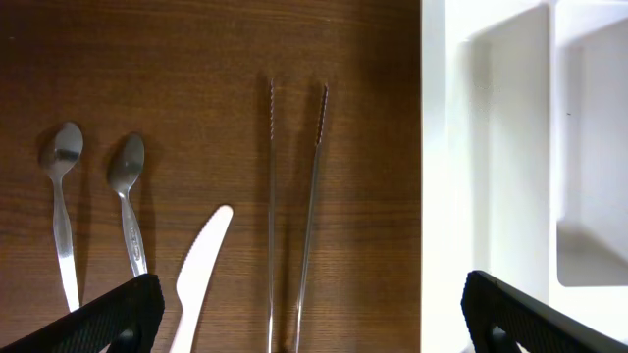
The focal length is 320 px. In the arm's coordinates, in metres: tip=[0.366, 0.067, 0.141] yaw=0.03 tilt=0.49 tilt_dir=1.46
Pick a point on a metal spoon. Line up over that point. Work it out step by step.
Metal spoon: pixel (128, 162)
Going straight down, the gripper lands at: (298, 227)
Offset right in the image ~ -0.126 m
Offset up in the image ~ 0.048 m
Image right, in the arm's axes = (cos(yaw), sin(yaw)) = (cos(0.03), sin(0.03)) = (1.000, 0.030)
Image up, in the arm's axes = (-sin(yaw), cos(yaw)) = (-0.030, 1.000)
Move = offset right * image right + offset up * image up = -0.126 * (1.000, 0.030) + 0.048 * (-0.030, 1.000) = (-0.127, 0.044) m
New position = tip + move = (0.366, 0.067) + (-0.127, 0.044) = (0.239, 0.111) m
Distance to move = sqrt((-0.127)**2 + 0.044**2) = 0.134 m
Lined up before the move (within 0.02 m)? 0.134 >= 0.02, so no
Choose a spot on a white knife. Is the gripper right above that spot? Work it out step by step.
White knife: pixel (192, 280)
Going straight down, the gripper lands at: (298, 227)
Offset right in the image ~ -0.078 m
Offset up in the image ~ -0.041 m
Image right, in the arm's axes = (cos(yaw), sin(yaw)) = (cos(0.03), sin(0.03)) = (1.000, 0.030)
Image up, in the arm's axes = (-sin(yaw), cos(yaw)) = (-0.030, 1.000)
Move = offset right * image right + offset up * image up = -0.078 * (1.000, 0.030) + (-0.041) * (-0.030, 1.000) = (-0.077, -0.043) m
New position = tip + move = (0.366, 0.067) + (-0.077, -0.043) = (0.289, 0.024) m
Distance to move = sqrt((-0.077)**2 + (-0.043)**2) = 0.088 m
Lined up (within 0.02 m)? 0.088 >= 0.02, so no
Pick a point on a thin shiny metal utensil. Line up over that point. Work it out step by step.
Thin shiny metal utensil: pixel (62, 151)
Going straight down, the gripper lands at: (298, 227)
Offset right in the image ~ -0.172 m
Offset up in the image ~ 0.054 m
Image right, in the arm's axes = (cos(yaw), sin(yaw)) = (cos(0.03), sin(0.03)) = (1.000, 0.030)
Image up, in the arm's axes = (-sin(yaw), cos(yaw)) = (-0.030, 1.000)
Move = offset right * image right + offset up * image up = -0.172 * (1.000, 0.030) + 0.054 * (-0.030, 1.000) = (-0.174, 0.049) m
New position = tip + move = (0.366, 0.067) + (-0.174, 0.049) = (0.192, 0.116) m
Distance to move = sqrt((-0.174)**2 + 0.049**2) = 0.181 m
Lined up before the move (within 0.02 m)? 0.181 >= 0.02, so no
